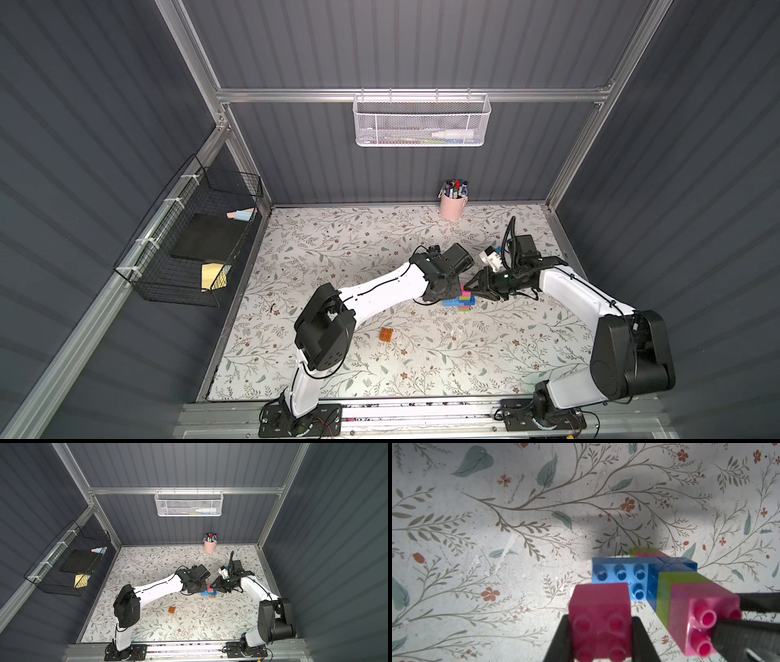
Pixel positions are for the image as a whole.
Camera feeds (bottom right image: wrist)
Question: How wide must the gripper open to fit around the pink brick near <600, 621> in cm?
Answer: About 2.9 centimetres.

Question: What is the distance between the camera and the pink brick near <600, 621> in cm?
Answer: About 8.3 centimetres.

